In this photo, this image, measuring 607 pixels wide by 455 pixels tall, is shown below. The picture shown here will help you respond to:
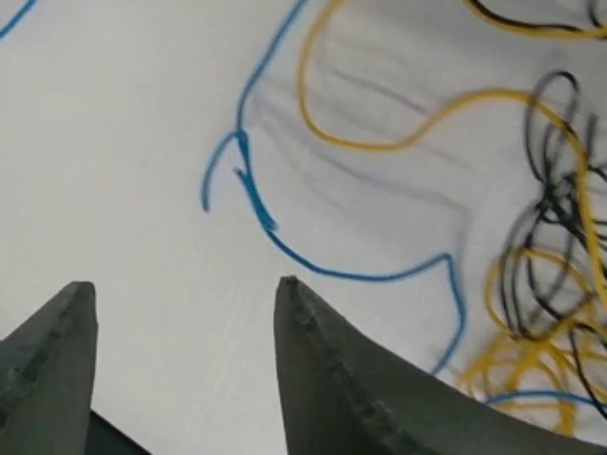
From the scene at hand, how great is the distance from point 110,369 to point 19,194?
0.303ft

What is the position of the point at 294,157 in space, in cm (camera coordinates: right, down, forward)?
(-0.4, -2.4, 24.9)

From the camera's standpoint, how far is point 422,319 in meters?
0.252

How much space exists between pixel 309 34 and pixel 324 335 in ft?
0.471

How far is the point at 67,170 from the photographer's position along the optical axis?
296mm

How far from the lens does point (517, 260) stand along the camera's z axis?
0.758 ft

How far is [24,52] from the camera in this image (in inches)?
11.07

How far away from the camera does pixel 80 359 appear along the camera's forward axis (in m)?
0.112

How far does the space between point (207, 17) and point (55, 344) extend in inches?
6.59

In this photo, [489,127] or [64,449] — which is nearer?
[64,449]

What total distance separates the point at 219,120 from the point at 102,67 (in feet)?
0.176

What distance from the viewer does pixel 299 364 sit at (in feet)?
0.351

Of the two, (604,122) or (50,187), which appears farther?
(50,187)

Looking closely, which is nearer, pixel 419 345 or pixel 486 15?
pixel 486 15

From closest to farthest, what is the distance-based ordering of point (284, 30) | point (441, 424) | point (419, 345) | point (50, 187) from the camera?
point (441, 424), point (284, 30), point (419, 345), point (50, 187)

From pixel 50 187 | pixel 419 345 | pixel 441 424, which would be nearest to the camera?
pixel 441 424

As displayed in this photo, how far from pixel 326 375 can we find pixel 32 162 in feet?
0.812

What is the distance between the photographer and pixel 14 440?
0.236ft

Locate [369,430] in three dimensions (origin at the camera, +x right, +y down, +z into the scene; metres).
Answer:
(0.006, 0.020, 0.074)

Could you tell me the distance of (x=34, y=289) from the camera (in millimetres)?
334

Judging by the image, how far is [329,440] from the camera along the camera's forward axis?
0.086 meters

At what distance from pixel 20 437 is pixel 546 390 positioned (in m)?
0.202

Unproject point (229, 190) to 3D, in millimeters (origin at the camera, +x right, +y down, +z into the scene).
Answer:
(-28, -14, 265)
